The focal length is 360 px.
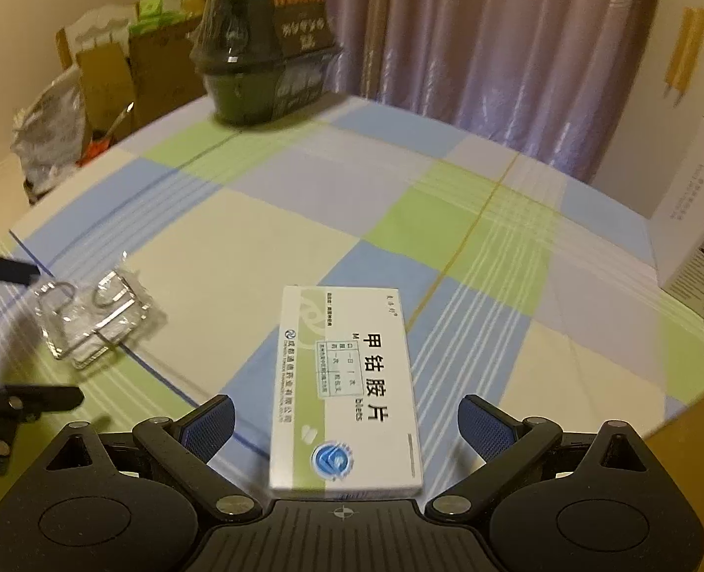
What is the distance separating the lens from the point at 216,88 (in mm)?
367

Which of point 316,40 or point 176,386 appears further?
point 316,40

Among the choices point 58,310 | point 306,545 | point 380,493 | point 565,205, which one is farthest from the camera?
point 565,205

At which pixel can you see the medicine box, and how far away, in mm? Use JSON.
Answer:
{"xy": [344, 388], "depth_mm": 176}

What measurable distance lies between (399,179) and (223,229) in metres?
0.172

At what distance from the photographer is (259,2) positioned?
0.299 meters

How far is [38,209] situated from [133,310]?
24.8 cm

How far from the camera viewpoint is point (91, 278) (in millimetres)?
240

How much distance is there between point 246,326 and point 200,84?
118.6 centimetres

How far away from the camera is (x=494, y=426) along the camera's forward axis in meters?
0.102

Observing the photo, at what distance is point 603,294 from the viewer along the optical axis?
0.898ft

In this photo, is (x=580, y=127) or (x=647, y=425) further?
(x=580, y=127)

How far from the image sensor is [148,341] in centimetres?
21.0

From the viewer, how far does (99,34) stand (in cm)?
77.7

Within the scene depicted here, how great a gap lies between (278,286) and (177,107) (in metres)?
1.072

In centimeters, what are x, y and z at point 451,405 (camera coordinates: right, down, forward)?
(5.8, 6.7, 20.0)

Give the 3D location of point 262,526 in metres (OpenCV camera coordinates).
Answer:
(-0.014, 0.039, 0.049)

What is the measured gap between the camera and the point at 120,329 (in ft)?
0.668
